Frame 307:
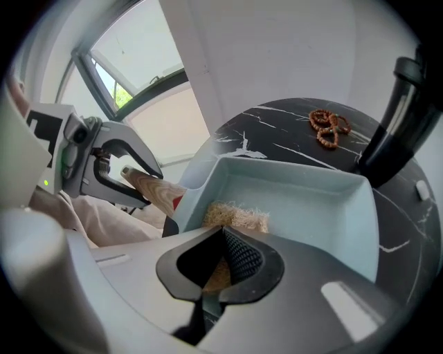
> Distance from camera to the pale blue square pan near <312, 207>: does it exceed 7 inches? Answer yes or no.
No.
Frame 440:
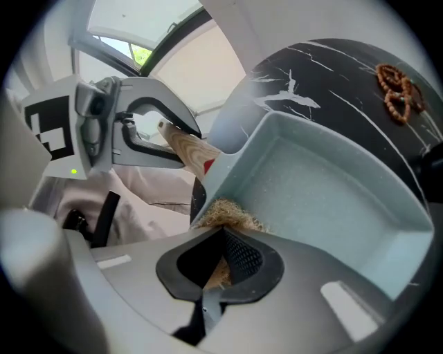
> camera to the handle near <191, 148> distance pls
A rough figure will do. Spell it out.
Four inches.
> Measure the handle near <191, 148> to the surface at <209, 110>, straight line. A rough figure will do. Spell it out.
Fifty-two inches.
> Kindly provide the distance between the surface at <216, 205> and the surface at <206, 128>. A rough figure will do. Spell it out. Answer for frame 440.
Forty-nine inches.
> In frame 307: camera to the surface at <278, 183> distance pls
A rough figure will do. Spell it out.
Five inches.
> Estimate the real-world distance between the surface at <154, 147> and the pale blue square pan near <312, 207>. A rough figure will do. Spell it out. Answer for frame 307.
Fifty-eight inches.
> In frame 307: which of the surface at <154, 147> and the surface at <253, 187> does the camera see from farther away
The surface at <154, 147>.
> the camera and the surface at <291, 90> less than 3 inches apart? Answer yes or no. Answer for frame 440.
No.
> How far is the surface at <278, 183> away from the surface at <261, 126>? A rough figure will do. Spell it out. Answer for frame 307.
Six inches.
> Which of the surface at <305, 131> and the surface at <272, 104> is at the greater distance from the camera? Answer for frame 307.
The surface at <272, 104>.
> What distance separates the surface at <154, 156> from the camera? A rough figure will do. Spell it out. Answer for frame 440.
Four inches.
